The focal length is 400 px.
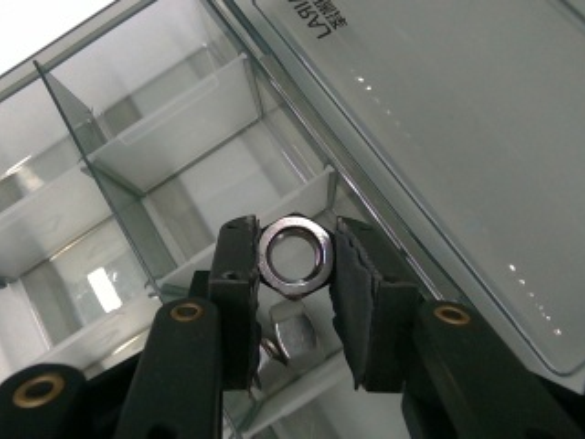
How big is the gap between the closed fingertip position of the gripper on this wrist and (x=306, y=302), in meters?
0.041

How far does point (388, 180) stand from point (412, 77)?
0.046 metres

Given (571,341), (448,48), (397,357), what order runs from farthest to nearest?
(448,48) → (571,341) → (397,357)

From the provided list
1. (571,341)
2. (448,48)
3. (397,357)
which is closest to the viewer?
(397,357)

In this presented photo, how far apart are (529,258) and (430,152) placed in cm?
5.2

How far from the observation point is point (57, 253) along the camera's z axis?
159 millimetres

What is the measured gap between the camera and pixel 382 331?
0.074 m

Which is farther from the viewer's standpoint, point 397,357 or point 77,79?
point 77,79

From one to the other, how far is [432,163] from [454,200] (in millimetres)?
17

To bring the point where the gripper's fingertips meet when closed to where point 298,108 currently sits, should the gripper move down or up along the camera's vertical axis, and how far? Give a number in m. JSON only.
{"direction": "up", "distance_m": 0.043}

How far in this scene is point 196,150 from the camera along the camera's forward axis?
0.159 metres

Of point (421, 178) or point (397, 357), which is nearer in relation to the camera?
point (397, 357)

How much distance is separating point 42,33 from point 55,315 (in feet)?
0.462

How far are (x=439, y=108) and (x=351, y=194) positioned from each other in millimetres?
69

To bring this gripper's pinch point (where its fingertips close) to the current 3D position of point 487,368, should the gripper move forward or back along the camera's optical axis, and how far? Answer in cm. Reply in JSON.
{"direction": "back", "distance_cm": 5.5}

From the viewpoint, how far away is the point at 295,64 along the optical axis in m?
0.174

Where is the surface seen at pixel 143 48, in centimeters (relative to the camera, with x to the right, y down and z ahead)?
(-6.2, -7.1, 15.9)

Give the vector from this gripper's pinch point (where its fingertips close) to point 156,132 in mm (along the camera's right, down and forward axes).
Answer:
(-45, -36, 20)

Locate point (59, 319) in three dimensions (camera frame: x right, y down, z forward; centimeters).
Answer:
(-9.5, 4.1, 15.3)

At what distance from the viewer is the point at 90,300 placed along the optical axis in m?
0.154

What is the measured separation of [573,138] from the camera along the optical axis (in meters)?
0.161

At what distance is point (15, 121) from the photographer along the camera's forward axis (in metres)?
0.149

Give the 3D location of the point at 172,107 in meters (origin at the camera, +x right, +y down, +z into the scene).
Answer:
(-0.039, -0.037, 0.127)

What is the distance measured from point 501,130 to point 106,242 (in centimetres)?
16.5

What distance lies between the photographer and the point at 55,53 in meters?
0.137

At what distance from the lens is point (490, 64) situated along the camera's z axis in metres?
0.171
